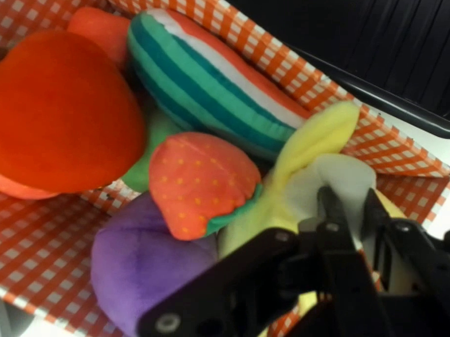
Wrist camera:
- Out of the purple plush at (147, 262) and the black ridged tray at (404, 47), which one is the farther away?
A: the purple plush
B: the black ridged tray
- B: the black ridged tray
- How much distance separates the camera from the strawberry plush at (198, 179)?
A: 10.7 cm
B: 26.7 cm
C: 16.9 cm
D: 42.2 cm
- C: 16.9 cm
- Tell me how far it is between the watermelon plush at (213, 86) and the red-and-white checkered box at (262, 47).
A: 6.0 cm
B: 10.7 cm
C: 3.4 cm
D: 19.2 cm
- C: 3.4 cm
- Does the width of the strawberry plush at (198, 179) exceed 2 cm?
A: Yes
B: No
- A: Yes
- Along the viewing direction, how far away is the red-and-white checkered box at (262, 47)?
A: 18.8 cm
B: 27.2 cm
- A: 18.8 cm
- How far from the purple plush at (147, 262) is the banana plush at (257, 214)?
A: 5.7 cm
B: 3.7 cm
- A: 5.7 cm
